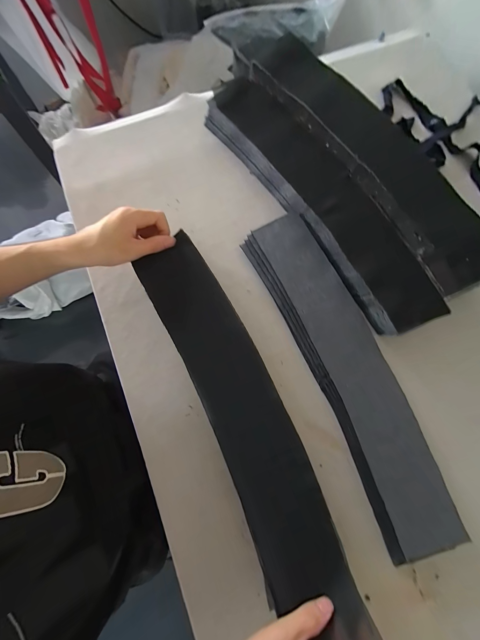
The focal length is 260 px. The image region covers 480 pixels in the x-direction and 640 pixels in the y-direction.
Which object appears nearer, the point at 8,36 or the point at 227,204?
the point at 227,204

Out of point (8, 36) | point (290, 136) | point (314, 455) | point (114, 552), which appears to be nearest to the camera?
point (114, 552)

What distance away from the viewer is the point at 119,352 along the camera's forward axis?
0.408 m

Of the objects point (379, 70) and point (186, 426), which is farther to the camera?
point (379, 70)

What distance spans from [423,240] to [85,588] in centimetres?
57.0

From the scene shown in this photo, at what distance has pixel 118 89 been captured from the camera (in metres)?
1.028

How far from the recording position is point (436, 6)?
613 millimetres

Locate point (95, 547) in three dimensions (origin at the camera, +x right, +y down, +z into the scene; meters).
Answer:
(-0.161, 0.253, 0.288)

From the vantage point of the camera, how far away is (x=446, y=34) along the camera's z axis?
2.063 feet

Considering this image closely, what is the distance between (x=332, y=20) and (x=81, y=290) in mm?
1229

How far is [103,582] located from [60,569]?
2.27 inches

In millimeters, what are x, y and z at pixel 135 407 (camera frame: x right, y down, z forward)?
(-159, 132, 392)

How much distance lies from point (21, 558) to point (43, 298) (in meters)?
1.153

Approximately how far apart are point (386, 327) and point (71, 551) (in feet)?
1.523

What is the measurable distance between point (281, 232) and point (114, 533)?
46.9cm

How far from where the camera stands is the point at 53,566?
245 mm

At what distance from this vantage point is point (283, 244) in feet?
1.355

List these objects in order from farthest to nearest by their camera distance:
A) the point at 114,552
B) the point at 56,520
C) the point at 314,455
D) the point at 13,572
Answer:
the point at 314,455, the point at 114,552, the point at 56,520, the point at 13,572

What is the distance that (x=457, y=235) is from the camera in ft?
1.174

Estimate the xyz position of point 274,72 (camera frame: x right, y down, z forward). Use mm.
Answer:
(58, -419, 438)

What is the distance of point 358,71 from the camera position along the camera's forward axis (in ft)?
1.699

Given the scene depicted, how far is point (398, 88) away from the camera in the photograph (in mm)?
492

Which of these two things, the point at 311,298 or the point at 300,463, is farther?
the point at 311,298
